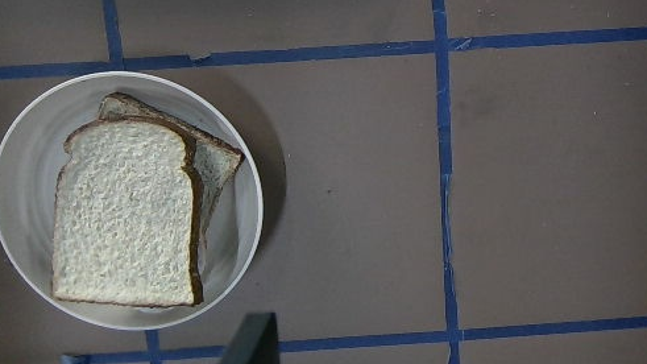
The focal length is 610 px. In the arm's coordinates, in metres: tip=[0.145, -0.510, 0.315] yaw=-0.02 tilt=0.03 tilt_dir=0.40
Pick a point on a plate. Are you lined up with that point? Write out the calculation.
Plate: at (30, 160)
Spot straight below the gripper: (419, 136)
Offset right in the image ~ -0.292 m
Offset up in the image ~ -0.007 m
Image right, in the arm's axes = (cos(yaw), sin(yaw)) = (cos(-0.02), sin(-0.02)) = (1.000, -0.020)
Image up, in the arm's axes = (-sin(yaw), cos(yaw)) = (0.020, 1.000)
Move = offset right * image right + offset up * image up = -0.292 * (1.000, -0.020) + (-0.007) * (0.020, 1.000) = (-0.292, -0.001) m
New position = tip + move = (0.145, -0.510) + (-0.292, -0.001) = (-0.147, -0.511) m
Distance to move = sqrt((-0.292)**2 + (-0.001)**2) = 0.292 m
Lined up (within 0.02 m)? 0.292 >= 0.02, so no
